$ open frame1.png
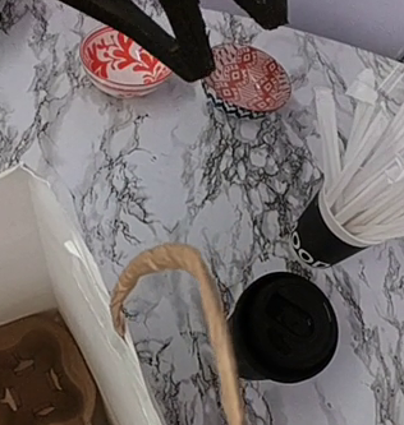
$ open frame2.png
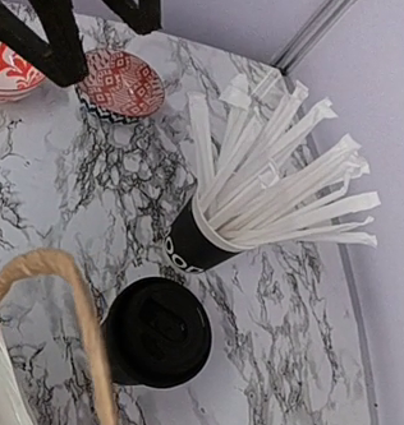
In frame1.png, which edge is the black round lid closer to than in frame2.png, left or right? right
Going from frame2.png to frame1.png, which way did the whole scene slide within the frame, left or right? right
